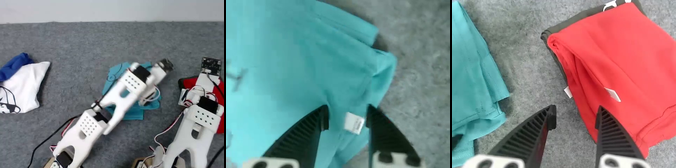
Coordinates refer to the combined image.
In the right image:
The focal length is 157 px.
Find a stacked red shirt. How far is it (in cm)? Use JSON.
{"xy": [620, 52], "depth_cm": 18.2}
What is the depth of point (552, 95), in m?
0.215
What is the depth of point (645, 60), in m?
0.184
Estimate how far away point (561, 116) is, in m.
0.214
